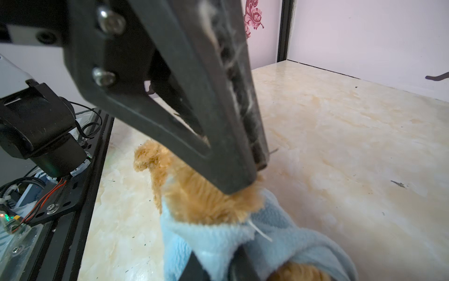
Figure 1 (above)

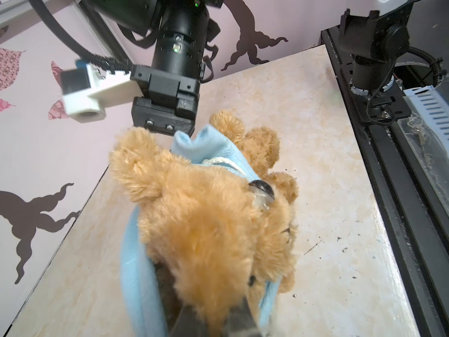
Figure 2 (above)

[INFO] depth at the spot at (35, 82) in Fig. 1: 232 mm
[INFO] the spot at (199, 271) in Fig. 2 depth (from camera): 67 mm
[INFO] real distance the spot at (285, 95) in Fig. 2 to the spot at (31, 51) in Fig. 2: 733 mm
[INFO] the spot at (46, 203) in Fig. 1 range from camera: 248 mm
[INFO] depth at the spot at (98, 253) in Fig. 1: 196 mm
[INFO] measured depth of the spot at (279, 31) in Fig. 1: 689 mm
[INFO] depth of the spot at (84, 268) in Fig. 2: 416 mm
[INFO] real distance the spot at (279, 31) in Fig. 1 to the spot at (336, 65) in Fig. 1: 282 mm
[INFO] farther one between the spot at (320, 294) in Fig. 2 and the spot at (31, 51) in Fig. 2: the spot at (31, 51) in Fig. 2
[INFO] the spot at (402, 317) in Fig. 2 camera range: 223 mm
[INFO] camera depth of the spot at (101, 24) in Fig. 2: 654 mm
